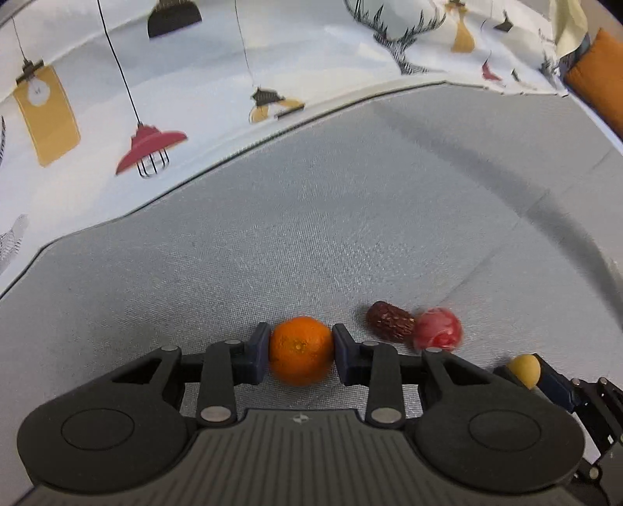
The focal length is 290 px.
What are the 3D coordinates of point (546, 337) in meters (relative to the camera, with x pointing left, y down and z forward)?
(-0.189, 0.061, 0.158)

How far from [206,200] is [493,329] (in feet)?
0.766

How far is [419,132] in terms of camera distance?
25.7 cm

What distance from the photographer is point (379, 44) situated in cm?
31.0

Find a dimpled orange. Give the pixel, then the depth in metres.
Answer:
(301, 350), 0.127 metres

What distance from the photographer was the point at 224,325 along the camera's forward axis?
168 mm

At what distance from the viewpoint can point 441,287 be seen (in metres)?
0.182

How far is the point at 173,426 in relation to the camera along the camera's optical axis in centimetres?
5.2

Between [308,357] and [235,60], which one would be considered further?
[235,60]

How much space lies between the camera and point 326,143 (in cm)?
24.5

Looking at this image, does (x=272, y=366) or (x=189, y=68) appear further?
(x=189, y=68)

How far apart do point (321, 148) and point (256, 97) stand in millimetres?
106

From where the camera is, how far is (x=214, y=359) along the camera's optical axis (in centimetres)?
8.7

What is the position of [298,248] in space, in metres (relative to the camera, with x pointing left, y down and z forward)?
(0.003, -0.007, 0.195)

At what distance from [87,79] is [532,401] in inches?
15.12

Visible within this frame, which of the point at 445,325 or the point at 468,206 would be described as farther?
the point at 468,206

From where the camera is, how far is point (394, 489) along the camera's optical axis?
0.038 m

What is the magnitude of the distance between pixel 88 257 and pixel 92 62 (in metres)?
0.200
